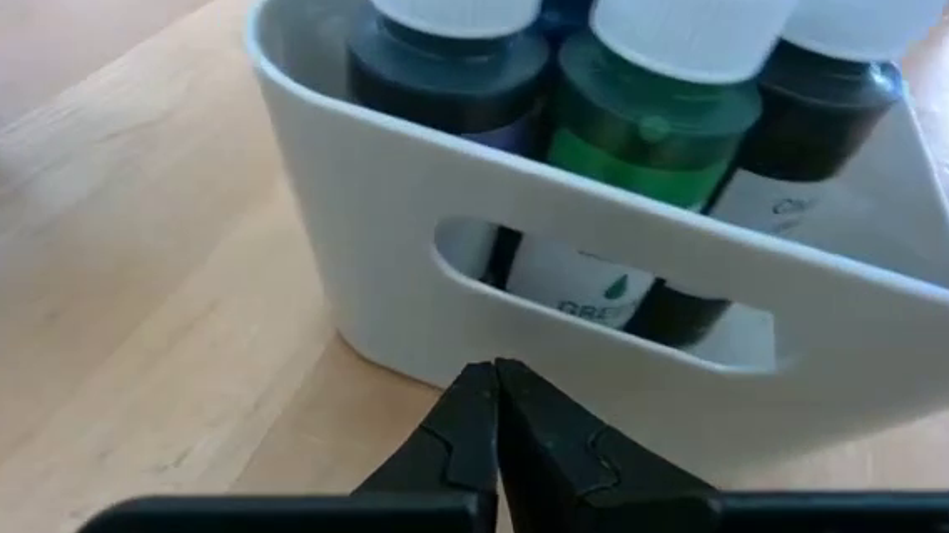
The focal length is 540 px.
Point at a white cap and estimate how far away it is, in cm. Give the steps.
Pixel: (692, 24)
Edge pixels: (592, 28), (782, 28)
Size in the image = 782 - 592 = 190 px
Real size ≈ 2.6 cm
Distance = focal length × real size / size in the image = 540 × 2.6 / 190 = 7.4 cm
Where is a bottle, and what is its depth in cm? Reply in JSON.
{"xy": [655, 101], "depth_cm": 7.9}
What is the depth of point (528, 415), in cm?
8.0
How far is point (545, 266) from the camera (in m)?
0.10
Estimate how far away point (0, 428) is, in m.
0.12
